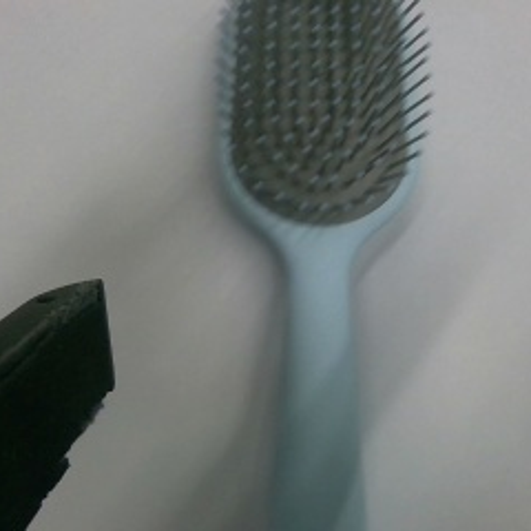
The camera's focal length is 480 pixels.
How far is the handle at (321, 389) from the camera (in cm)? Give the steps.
Physical span ≈ 2.5 cm
Endpoints: (282, 389), (357, 389)
Span in the image = 357 − 282 = 75 px
Depth = focal length × physical span / span in the image = 480 × 2.5 / 75 = 16.0 cm
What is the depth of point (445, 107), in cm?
19.2
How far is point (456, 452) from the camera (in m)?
0.163
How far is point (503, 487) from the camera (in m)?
0.161
